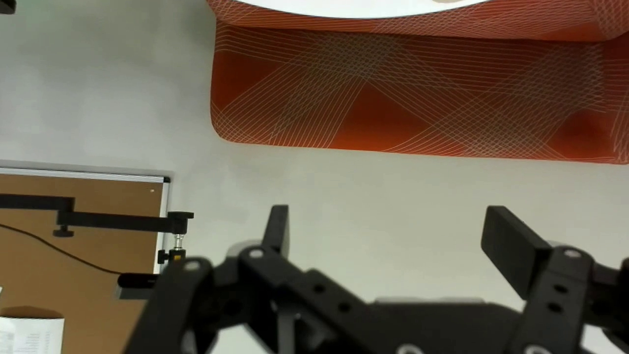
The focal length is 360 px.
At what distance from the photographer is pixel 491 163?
4.133 ft

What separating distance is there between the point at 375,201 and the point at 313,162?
251mm

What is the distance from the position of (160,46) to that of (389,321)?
1.364m

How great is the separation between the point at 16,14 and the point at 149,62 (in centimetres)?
48.5

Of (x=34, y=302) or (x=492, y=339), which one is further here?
(x=34, y=302)

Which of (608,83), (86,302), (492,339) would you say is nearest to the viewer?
(492,339)

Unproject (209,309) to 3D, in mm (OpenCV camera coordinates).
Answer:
(-33, 40, 110)

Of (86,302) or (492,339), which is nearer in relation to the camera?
(492,339)

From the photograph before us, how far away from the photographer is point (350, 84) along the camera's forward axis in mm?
1077

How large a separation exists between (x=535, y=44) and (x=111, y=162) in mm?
1392

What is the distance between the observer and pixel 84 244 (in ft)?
3.913

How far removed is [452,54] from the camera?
1.067 meters

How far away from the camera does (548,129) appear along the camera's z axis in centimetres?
105.4

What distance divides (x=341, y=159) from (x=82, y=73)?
93.3 cm

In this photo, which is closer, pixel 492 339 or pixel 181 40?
pixel 492 339

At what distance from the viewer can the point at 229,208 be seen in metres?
1.229

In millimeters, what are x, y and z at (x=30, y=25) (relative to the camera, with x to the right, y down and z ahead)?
(-982, -524, 1237)

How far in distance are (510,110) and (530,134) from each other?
91 mm

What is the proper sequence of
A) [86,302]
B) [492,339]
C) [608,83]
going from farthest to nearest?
1. [86,302]
2. [608,83]
3. [492,339]

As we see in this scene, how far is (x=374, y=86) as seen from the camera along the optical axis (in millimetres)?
1074

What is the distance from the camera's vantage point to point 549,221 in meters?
1.263

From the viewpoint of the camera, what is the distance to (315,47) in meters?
1.081

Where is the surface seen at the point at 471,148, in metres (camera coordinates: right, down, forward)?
(0.459, -0.090, 1.078)
